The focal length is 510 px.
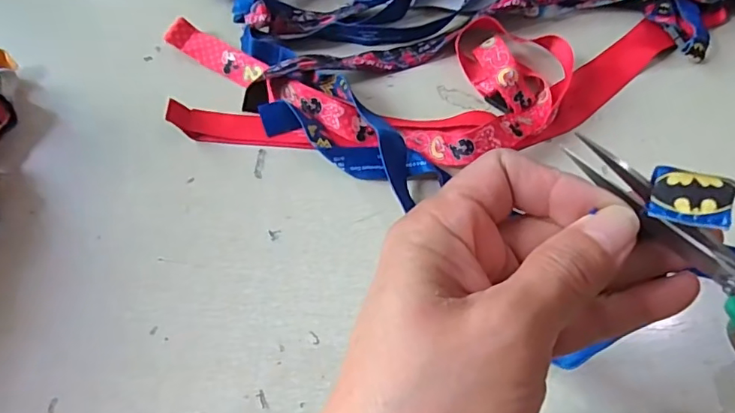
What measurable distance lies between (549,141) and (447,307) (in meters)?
0.226

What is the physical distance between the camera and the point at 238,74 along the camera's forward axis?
13.86 inches

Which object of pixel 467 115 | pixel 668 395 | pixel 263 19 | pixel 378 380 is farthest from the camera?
pixel 263 19

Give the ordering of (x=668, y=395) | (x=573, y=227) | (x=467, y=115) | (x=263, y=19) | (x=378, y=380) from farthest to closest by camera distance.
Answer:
(x=263, y=19) > (x=467, y=115) > (x=668, y=395) > (x=573, y=227) > (x=378, y=380)

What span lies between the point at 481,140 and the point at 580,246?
0.509 ft

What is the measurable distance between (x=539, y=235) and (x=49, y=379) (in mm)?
247

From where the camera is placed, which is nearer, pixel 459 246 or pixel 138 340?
pixel 459 246

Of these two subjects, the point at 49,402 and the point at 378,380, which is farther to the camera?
the point at 49,402

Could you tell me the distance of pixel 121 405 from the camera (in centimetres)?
25.6

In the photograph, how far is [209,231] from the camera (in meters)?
0.300

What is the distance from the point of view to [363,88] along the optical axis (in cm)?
34.6

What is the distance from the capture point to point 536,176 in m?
0.159

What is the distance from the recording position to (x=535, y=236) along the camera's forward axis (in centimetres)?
16.2

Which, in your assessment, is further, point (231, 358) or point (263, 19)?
point (263, 19)

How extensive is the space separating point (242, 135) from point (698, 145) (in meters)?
0.293

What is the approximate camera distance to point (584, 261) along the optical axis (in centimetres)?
14.0

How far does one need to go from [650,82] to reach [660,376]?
19.7 centimetres

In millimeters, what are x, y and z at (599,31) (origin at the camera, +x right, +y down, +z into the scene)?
(173, -130, 369)

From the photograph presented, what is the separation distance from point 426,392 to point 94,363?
0.212m

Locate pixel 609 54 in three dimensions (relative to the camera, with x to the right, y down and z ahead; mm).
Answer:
(174, -110, 356)

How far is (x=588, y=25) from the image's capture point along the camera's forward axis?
0.371m

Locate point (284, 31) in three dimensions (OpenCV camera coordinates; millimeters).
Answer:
(-61, -130, 377)

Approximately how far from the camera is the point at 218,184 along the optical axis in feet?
1.033
